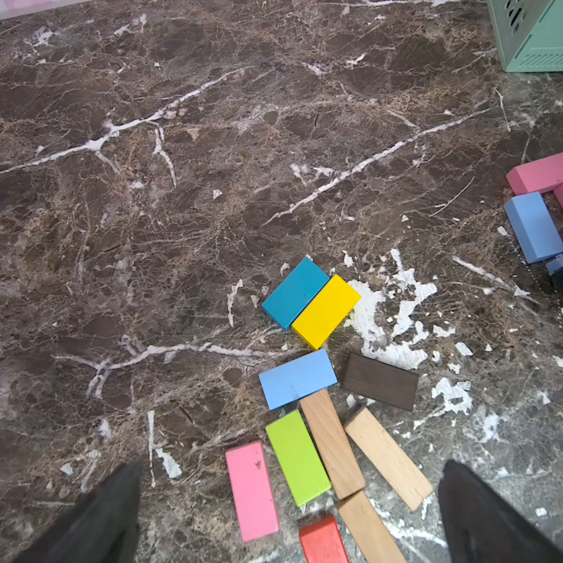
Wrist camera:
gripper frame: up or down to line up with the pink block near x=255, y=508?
Down
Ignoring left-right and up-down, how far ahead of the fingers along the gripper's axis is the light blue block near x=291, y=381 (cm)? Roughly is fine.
15 centimetres
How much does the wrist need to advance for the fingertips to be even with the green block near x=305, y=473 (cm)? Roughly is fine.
11 centimetres
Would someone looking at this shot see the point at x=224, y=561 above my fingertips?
No
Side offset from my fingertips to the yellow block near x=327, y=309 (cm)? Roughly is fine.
Right 3 centimetres
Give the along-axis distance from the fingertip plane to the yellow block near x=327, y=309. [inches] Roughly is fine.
7 inches
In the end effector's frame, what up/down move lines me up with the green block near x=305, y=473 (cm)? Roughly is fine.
Down 14 centimetres
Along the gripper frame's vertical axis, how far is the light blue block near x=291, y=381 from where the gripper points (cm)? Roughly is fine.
Down 10 centimetres
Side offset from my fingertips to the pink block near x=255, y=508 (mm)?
Left 26 millimetres
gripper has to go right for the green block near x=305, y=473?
Yes
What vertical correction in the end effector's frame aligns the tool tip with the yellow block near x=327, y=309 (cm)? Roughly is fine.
Down 5 centimetres
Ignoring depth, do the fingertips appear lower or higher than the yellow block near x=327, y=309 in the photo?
Lower
